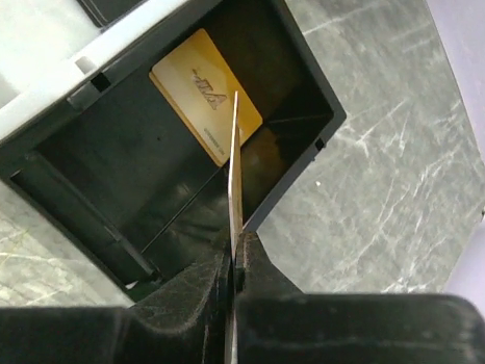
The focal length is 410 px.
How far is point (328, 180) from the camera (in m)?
0.390
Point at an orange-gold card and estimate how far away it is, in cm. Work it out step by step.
Location: (195, 91)
Edge pixels: (174, 50), (244, 141)
Span in pixels = √((244 - 174)² + (141 - 50)²) = 115 px
Actual span ≈ 8.5 cm
Depth = focal length × actual span / span in pixels = 410 × 8.5 / 115 = 30.3 cm
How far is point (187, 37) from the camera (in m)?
0.290
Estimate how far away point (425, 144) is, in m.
0.493
